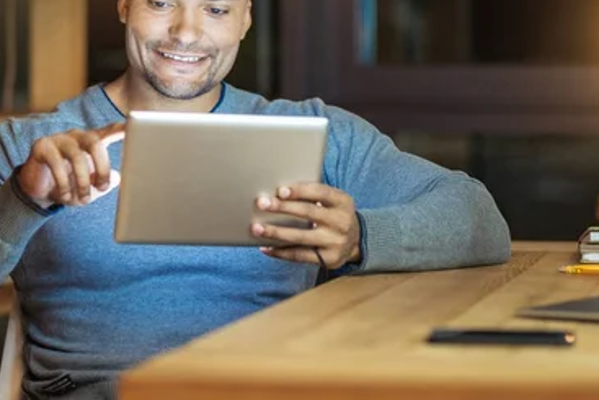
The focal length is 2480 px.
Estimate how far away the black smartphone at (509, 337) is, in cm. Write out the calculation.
Opposite edges: (427, 336), (575, 337)
True size across the line of sight ~ 15.4 cm
Apparent size = sqrt((575 - 427)**2 + (337 - 336)**2) = 148 px
Depth = focal length * true size / apparent size = 2480 * 15.4 / 148 = 258.1 cm
